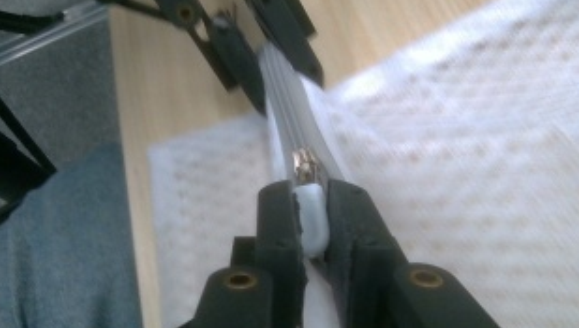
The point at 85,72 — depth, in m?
1.205 metres

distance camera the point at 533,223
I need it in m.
0.125 metres

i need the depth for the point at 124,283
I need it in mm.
192 millimetres

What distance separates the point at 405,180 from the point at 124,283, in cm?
14.1 centimetres

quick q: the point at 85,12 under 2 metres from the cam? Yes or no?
yes

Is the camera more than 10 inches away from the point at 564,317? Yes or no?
no

